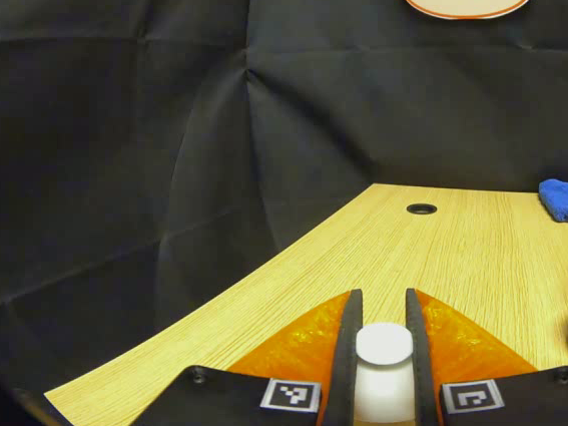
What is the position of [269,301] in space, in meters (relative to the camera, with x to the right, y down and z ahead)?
(-0.018, 0.100, 0.313)

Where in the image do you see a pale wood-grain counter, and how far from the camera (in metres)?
[498, 267], 0.322 metres

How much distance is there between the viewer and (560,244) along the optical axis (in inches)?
12.92

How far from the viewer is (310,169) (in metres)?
0.714

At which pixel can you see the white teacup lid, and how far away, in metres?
(384,373), 0.093 metres

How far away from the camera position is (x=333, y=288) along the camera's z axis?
0.333m

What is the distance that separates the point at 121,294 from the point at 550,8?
3.081 feet

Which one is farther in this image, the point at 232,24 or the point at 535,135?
the point at 232,24

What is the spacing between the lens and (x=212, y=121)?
58.3cm

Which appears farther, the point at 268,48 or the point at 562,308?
the point at 268,48

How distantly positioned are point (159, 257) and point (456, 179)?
0.608 meters

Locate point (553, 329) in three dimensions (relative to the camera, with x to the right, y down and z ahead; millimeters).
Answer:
(222, 135, 195)

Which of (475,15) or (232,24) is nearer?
(475,15)

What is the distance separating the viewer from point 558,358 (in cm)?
16.0

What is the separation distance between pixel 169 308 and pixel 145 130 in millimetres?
345

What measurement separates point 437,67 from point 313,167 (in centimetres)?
36.4

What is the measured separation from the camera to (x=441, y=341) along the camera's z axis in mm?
97

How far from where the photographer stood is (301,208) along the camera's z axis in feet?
2.490

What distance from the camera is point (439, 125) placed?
56.1 centimetres
